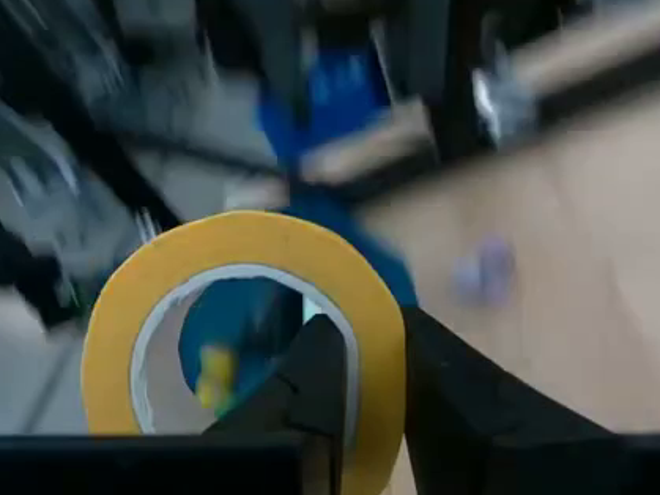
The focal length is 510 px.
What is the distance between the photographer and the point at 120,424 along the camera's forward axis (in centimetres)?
9.2

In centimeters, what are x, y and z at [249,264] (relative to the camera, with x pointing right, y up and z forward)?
(-1.5, -0.3, 9.2)

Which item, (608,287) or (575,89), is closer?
(608,287)

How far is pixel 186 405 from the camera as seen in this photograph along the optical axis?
10.8 cm

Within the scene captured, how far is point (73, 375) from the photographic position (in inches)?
85.43

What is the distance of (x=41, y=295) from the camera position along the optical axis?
707 mm

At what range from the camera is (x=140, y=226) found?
0.608 m

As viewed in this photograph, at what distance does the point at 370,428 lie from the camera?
0.295 feet

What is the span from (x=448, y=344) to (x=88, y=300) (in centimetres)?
74.9

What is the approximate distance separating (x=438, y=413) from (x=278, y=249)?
3.9cm

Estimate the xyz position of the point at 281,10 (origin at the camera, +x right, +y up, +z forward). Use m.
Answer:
(-0.015, 0.074, 0.157)

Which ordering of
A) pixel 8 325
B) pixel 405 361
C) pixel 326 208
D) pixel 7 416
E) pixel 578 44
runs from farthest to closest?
pixel 8 325, pixel 7 416, pixel 578 44, pixel 326 208, pixel 405 361

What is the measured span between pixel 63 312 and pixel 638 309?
709 mm

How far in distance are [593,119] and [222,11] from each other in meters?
0.457

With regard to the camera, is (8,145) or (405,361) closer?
(405,361)

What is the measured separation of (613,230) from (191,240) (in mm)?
407

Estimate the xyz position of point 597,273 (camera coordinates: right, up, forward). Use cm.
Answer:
(20.3, -2.0, 39.2)

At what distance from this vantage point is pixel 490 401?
6.7cm

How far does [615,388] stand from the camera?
1.071 feet

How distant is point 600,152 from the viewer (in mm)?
481

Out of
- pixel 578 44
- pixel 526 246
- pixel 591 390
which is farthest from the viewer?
pixel 578 44

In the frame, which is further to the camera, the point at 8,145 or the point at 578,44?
the point at 8,145

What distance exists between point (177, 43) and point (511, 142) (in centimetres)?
43.0
